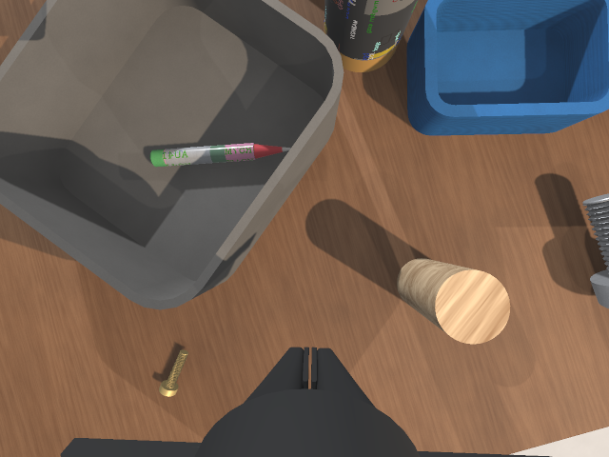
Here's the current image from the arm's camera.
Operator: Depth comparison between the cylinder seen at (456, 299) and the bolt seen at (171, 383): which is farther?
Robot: Looks like the bolt.
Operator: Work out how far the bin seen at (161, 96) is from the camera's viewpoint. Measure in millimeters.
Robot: That's 214 millimeters.
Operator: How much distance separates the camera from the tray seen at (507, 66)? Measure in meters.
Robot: Roughly 0.206 meters from the viewpoint.
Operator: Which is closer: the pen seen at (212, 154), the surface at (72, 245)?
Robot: The surface at (72, 245), by the look of it.
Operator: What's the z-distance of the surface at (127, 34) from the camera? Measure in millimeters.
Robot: Depth: 203 millimeters.
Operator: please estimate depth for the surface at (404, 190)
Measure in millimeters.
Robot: About 210 millimeters from the camera.
